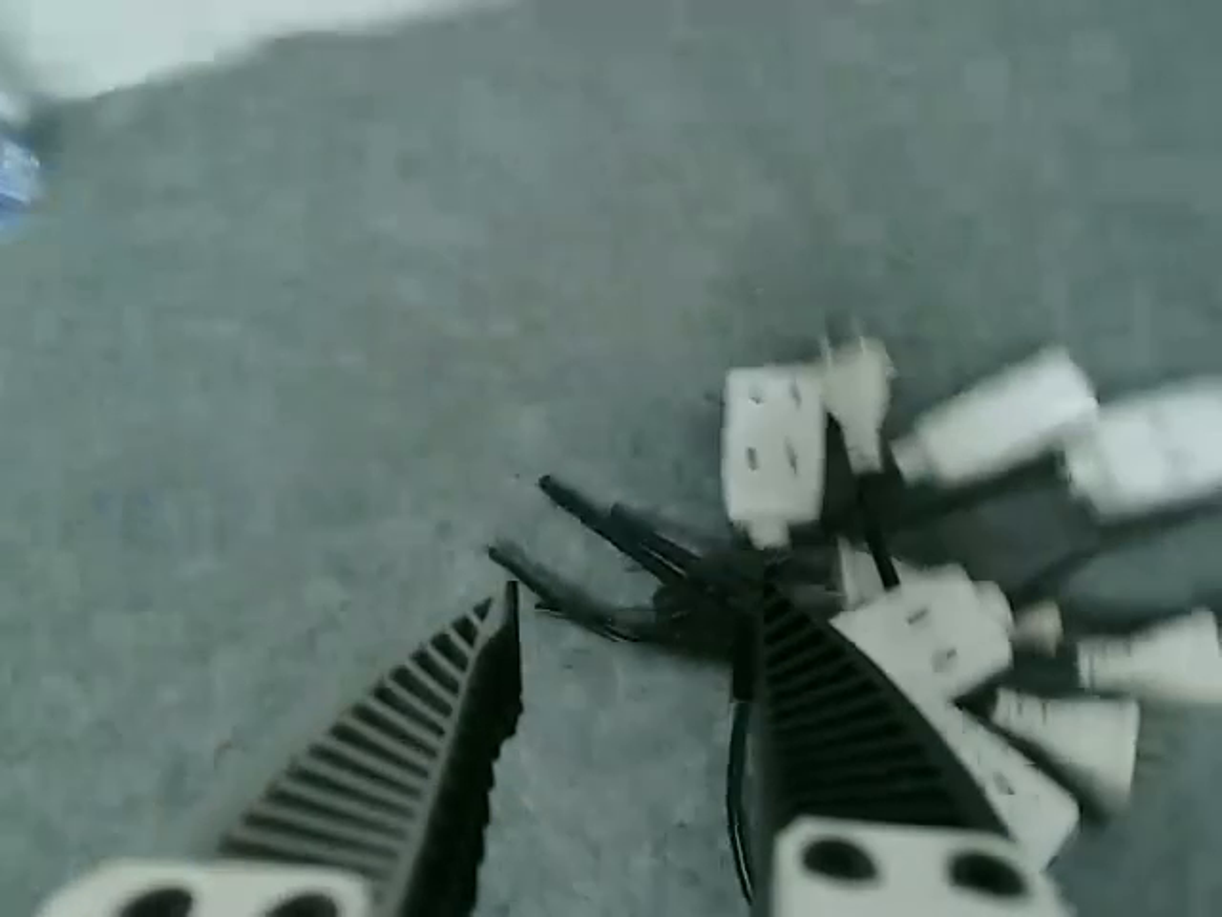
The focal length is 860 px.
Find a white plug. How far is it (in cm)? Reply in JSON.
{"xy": [999, 425], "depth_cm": 26.2}
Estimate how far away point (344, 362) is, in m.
0.31
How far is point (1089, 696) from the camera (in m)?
0.24
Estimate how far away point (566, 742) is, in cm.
26.3
